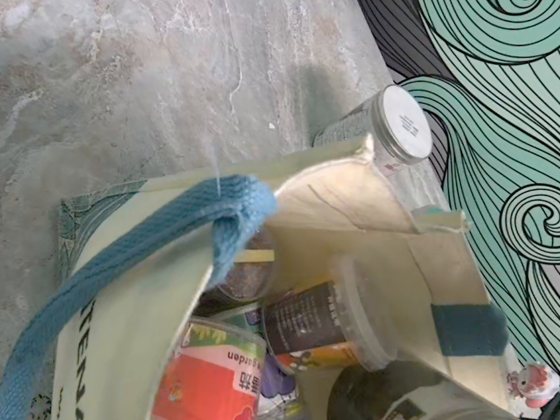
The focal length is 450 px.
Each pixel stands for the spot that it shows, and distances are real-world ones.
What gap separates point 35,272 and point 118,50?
0.225 meters

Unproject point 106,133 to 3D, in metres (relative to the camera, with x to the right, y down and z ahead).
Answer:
(-0.157, -0.064, 0.377)

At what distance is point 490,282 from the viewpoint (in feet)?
2.665

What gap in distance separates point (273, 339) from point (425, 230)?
4.54 inches

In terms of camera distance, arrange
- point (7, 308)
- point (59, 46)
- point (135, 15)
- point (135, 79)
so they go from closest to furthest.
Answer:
point (7, 308)
point (59, 46)
point (135, 79)
point (135, 15)

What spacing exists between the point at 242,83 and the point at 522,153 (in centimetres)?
45.3

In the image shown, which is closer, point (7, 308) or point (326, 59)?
point (7, 308)

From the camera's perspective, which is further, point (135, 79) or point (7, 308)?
point (135, 79)

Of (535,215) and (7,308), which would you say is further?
(535,215)

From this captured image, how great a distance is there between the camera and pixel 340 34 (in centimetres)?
70.9

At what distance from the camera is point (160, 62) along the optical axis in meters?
0.448

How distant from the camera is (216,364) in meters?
0.242

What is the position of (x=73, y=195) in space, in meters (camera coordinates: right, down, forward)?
(-0.168, -0.011, 0.335)

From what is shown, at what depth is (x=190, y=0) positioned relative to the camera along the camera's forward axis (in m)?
0.509

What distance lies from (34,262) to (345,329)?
0.718 feet

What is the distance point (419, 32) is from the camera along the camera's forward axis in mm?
786

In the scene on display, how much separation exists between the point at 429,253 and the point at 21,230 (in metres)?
0.280

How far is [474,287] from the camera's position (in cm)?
30.6

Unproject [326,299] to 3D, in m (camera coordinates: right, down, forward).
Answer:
(0.025, 0.052, 0.289)

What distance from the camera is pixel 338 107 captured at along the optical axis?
2.087 feet

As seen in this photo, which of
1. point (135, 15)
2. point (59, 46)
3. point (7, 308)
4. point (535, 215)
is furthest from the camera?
point (535, 215)

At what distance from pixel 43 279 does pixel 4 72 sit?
0.166 meters

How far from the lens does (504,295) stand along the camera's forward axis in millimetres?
803
